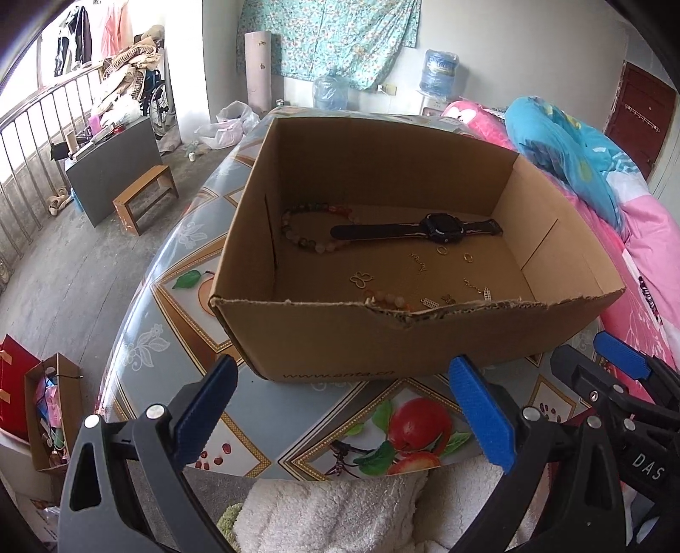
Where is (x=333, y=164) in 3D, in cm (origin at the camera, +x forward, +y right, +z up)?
(25.8, -0.7, 13.0)

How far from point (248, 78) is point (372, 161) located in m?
1.880

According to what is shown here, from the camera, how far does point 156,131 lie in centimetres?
139.2

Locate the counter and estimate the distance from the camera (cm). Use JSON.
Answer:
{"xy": [263, 430], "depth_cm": 15.7}

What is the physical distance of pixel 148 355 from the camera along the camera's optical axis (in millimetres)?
172

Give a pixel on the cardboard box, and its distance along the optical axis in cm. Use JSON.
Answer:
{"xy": [383, 336], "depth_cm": 11.6}

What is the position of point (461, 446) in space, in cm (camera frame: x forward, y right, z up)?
(15.6, 9.2, -12.2)

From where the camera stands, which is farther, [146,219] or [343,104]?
[343,104]

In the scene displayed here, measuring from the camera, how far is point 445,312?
0.332 ft

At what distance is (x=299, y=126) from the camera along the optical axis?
0.220m

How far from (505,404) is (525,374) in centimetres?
17.7

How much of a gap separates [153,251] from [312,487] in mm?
1029

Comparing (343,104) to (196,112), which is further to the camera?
(343,104)

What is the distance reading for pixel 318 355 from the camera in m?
0.133

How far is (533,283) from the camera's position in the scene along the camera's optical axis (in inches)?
9.73

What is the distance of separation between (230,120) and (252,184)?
1.694m

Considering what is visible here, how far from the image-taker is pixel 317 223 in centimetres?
27.6

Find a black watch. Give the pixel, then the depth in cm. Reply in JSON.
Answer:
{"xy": [425, 228], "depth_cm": 27.7}

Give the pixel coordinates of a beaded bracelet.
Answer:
(307, 229)

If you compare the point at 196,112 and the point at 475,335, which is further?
the point at 196,112

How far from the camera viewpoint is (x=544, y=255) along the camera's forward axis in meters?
0.227

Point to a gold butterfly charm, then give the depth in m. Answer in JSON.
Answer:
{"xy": [361, 278], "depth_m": 0.239}
